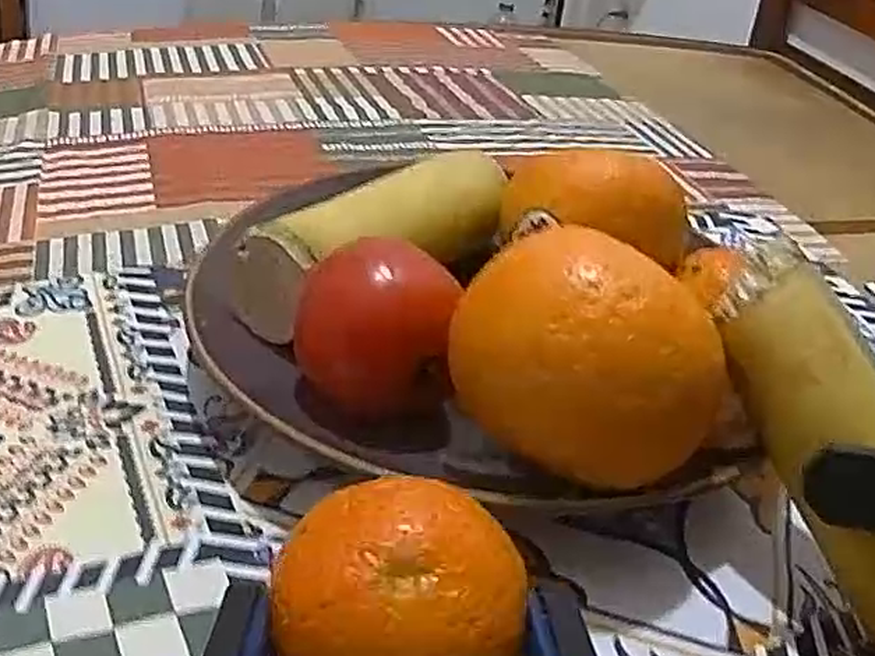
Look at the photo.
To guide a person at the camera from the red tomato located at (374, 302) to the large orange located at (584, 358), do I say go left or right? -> Right
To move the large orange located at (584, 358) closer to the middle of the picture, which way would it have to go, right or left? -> Left
